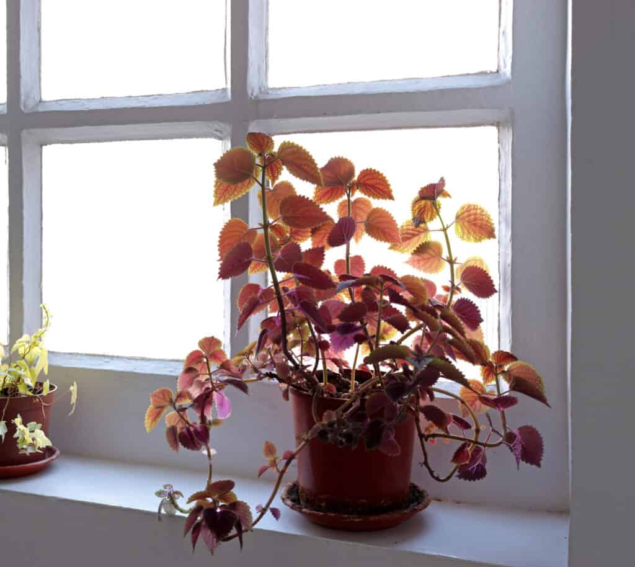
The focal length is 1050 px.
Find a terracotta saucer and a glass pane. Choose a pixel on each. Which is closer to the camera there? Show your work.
Terracotta saucer: at (358, 519), depth ≈ 116.0 cm
Glass pane: at (407, 180), depth ≈ 136.4 cm
Comparison: 116.0 < 136.4
Closer: terracotta saucer
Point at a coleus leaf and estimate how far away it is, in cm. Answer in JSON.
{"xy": [301, 213], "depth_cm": 114.7}
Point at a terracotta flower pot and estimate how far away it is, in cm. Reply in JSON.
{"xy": [350, 466], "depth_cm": 116.4}
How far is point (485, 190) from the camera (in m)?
1.336
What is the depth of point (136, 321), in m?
1.523
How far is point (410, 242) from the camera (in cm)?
122.8
